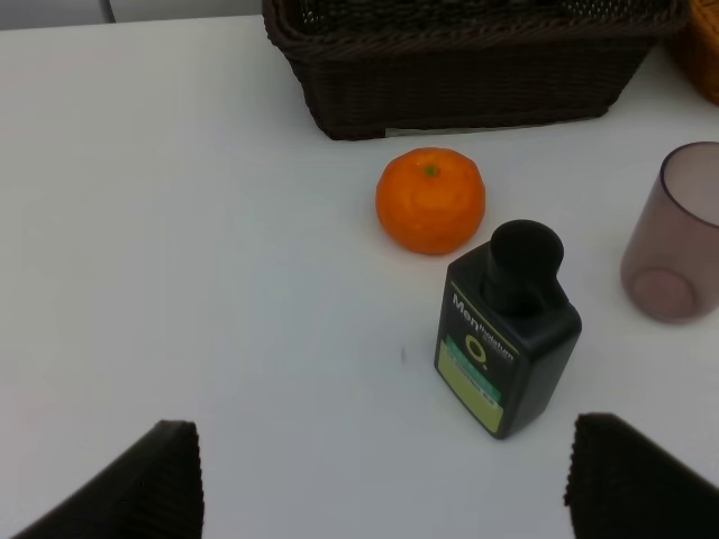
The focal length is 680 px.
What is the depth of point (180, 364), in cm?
41.5
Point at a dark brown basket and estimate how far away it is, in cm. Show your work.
Location: (378, 64)
Opposite edges: (293, 69), (635, 69)
Span in pixels = 635 - 293 = 342 px
Real span ≈ 25.0 cm
Distance = focal length · real span / span in pixels = 680 · 25.0 / 342 = 49.7 cm
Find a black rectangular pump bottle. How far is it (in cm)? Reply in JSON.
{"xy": [510, 326], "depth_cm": 31.5}
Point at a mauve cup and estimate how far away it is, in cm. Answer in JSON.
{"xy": [670, 264], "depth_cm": 39.0}
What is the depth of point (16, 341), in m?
0.42
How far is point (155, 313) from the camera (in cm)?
43.6
